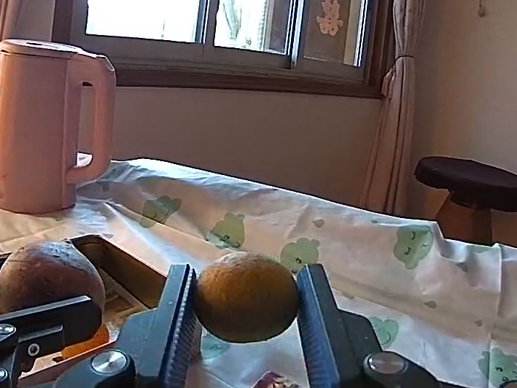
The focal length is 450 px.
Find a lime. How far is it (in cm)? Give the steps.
Location: (247, 296)
Edge pixels: (246, 253), (246, 343)
Span in the image = 343 - 253 = 90 px
Actual span ≈ 2.3 cm
Depth = focal length × actual span / span in the image = 450 × 2.3 / 90 = 11.5 cm
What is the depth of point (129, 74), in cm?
140.0
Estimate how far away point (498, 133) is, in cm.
220.5
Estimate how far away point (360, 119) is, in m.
2.330
